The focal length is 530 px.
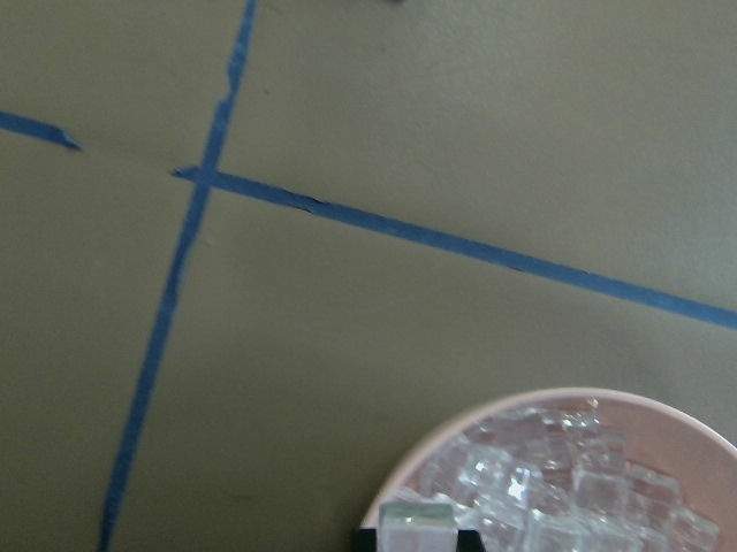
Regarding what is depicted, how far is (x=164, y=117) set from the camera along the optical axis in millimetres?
314

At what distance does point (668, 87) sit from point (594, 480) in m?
0.24

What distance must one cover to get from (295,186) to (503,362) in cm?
16.2

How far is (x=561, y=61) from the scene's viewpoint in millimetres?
328

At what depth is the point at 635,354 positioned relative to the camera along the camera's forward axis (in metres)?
0.32

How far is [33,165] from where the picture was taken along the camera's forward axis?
30.9cm

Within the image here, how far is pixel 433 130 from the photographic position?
32.2cm

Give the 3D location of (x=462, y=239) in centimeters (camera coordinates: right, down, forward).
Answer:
(5.5, -2.1, 31.9)

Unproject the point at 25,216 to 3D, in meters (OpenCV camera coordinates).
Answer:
(-0.199, -0.033, 0.308)

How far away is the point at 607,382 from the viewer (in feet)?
1.04

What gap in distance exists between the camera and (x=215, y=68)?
317 millimetres

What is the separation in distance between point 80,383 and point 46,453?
0.142ft

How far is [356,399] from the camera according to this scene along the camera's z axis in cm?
31.1

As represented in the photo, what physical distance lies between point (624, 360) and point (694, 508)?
0.09 meters

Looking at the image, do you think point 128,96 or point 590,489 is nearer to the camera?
point 590,489

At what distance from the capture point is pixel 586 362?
31.8cm

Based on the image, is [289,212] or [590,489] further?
[289,212]

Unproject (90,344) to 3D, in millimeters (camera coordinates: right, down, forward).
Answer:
(-161, 40, 306)

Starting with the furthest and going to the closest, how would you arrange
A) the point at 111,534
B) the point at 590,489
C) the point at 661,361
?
1. the point at 661,361
2. the point at 111,534
3. the point at 590,489

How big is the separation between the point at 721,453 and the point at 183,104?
1.076ft

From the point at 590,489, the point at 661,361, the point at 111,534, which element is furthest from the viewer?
the point at 661,361

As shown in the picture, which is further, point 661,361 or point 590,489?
point 661,361
